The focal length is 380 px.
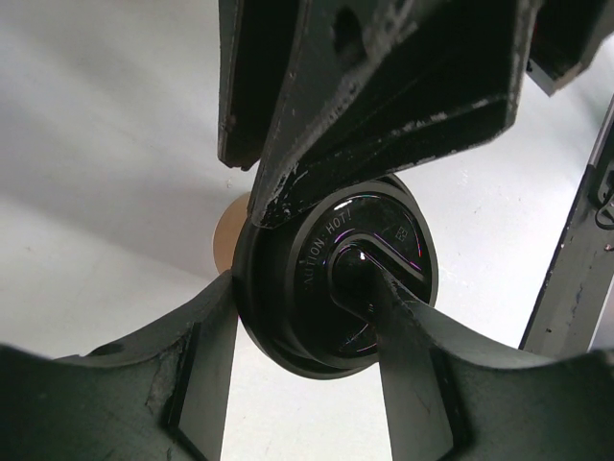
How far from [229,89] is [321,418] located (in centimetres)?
23.4

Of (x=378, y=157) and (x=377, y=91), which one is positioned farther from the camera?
(x=378, y=157)

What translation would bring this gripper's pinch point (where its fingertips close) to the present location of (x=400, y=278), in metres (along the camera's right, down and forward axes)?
(0.038, 0.000, 0.001)

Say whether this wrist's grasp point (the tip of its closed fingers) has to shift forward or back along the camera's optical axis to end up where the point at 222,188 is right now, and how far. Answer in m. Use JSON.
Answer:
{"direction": "forward", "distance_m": 0.066}

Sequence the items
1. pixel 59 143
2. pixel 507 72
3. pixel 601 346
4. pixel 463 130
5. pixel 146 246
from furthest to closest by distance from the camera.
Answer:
pixel 601 346 → pixel 146 246 → pixel 59 143 → pixel 463 130 → pixel 507 72

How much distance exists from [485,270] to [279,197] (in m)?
0.287

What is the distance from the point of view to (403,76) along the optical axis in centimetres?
7.3

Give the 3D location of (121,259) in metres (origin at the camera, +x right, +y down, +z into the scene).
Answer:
(-0.097, 0.014, 0.192)

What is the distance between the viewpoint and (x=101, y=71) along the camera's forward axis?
18.0 centimetres

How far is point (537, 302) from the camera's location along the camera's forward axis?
381mm

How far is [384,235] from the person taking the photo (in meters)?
0.146

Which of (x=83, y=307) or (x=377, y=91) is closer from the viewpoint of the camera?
(x=377, y=91)

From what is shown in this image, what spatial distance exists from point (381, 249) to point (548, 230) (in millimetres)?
321

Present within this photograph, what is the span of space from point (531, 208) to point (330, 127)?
0.353 meters

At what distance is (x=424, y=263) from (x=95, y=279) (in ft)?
0.522

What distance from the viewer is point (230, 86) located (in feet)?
0.350

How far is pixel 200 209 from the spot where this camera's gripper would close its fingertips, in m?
0.090

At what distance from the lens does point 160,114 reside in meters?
0.195

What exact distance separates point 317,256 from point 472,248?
24.0 centimetres

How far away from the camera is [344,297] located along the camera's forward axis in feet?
0.449

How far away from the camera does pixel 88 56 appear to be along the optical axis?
6.96 inches

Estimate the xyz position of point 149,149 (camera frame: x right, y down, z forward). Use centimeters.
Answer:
(-8.4, -4.4, 19.4)

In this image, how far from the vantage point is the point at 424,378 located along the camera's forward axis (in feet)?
0.259

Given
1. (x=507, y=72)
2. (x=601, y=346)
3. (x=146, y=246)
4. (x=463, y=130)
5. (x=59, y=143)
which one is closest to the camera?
(x=507, y=72)

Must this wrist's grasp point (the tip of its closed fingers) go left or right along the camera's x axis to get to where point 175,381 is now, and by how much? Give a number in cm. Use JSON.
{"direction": "left", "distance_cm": 2.5}

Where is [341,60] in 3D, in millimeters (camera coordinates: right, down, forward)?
(5, -29, 63)

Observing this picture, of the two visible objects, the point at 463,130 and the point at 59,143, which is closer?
the point at 463,130
